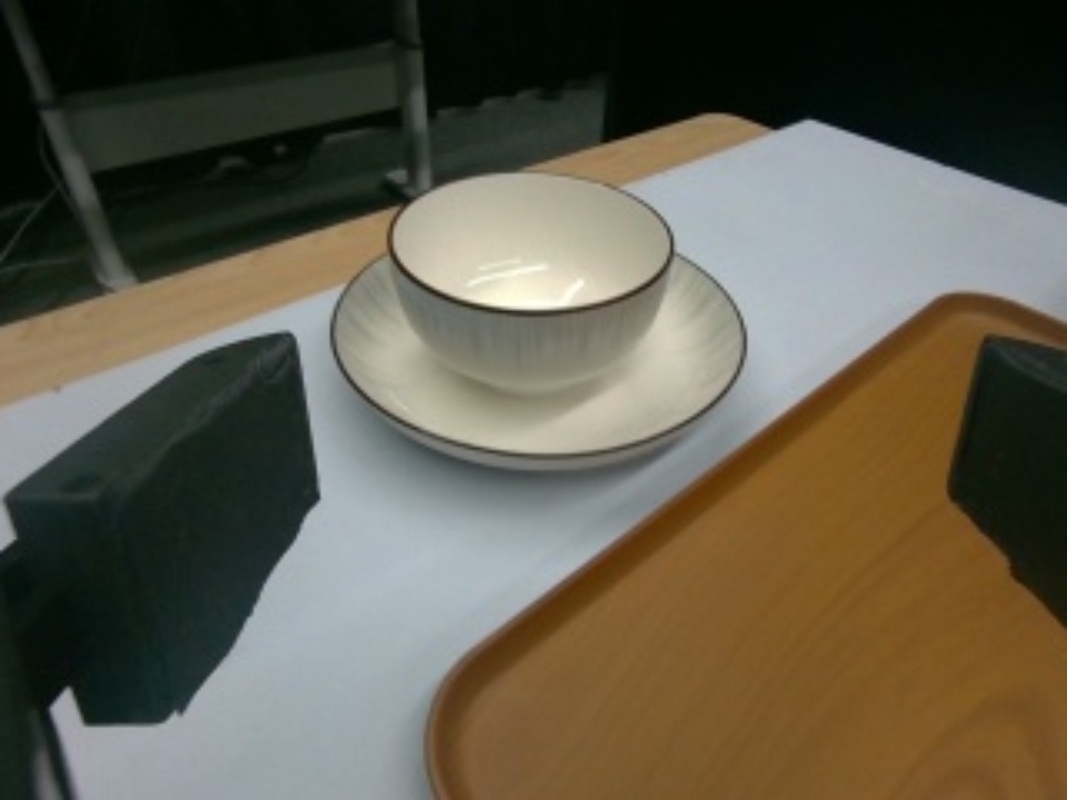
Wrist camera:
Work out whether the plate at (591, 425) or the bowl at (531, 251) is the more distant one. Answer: bowl
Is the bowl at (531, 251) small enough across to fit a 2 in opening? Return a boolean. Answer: False
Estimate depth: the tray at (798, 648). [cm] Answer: 23.3
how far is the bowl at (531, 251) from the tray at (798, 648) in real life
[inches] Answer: 8.6
